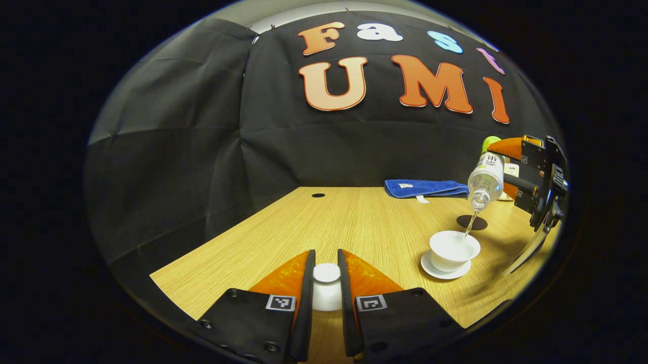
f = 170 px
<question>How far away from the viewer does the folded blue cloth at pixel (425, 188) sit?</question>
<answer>Depth: 55.2 cm.</answer>
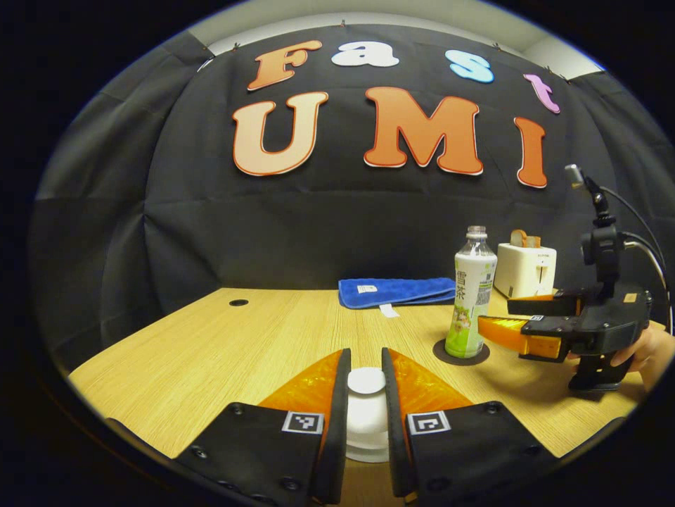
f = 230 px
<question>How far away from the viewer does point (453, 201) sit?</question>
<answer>Depth: 56.4 cm.</answer>
